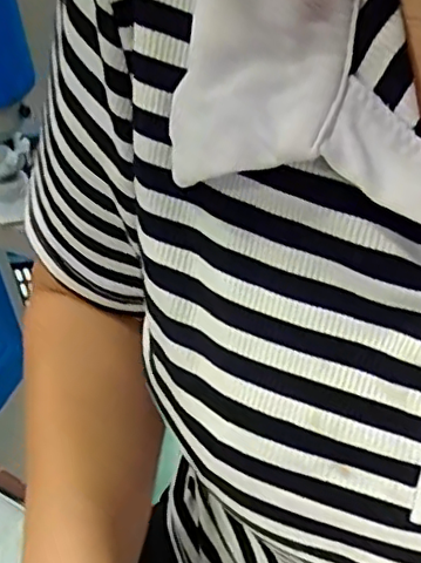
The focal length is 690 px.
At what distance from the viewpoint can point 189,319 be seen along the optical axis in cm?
23.3

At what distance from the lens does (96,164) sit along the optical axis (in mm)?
273

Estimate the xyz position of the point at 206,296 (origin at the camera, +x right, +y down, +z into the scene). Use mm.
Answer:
(-1, 5, 229)

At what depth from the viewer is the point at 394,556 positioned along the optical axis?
20.5 centimetres

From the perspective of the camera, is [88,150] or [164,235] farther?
[88,150]

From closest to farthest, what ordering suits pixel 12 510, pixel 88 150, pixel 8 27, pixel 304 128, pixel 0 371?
pixel 304 128 → pixel 88 150 → pixel 12 510 → pixel 8 27 → pixel 0 371

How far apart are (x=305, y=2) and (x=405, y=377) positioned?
0.343 ft

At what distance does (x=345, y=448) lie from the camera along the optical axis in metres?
0.206

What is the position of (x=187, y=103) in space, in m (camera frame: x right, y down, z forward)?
(-0.007, -0.050, 0.204)

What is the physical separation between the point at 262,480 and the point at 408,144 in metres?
0.111

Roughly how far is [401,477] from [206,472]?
0.073 meters

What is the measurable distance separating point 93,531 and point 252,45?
6.70 inches

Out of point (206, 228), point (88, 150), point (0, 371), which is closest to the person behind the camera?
point (206, 228)

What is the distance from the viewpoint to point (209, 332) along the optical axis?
0.228 meters

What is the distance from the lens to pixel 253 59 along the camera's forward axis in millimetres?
192

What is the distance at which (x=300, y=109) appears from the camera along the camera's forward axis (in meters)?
0.189

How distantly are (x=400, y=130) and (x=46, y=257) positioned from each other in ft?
0.640

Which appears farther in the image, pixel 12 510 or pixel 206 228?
pixel 12 510

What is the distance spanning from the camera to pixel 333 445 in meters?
0.207

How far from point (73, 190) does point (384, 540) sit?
0.187 metres

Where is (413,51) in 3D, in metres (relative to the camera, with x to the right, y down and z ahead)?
(0.054, -0.061, 0.193)

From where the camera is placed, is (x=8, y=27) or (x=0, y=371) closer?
(x=8, y=27)

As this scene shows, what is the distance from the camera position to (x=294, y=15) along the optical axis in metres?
0.191
